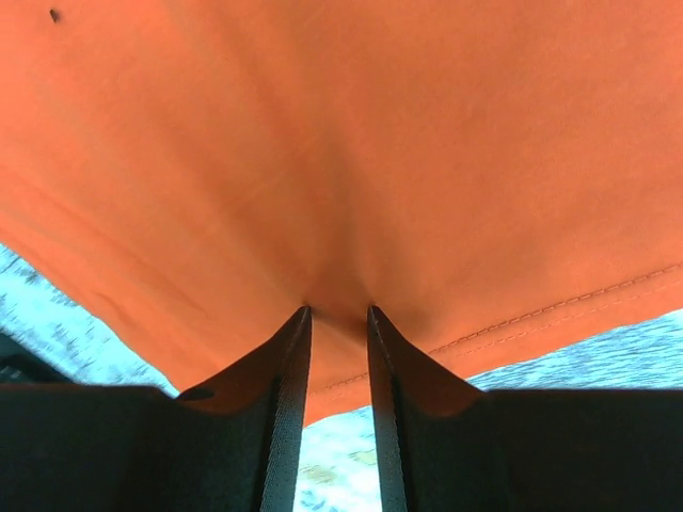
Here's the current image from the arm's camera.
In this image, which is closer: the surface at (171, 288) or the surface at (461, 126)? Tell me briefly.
The surface at (461, 126), it seems.
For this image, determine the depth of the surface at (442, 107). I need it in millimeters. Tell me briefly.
Estimated at 106 mm.
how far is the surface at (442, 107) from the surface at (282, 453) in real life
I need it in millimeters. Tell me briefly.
About 89 mm, straight-line.
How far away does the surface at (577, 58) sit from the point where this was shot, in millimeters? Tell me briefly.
95 mm, roughly.
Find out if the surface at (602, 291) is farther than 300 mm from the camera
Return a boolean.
false
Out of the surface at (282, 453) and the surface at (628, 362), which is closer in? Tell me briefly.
The surface at (282, 453) is nearer.
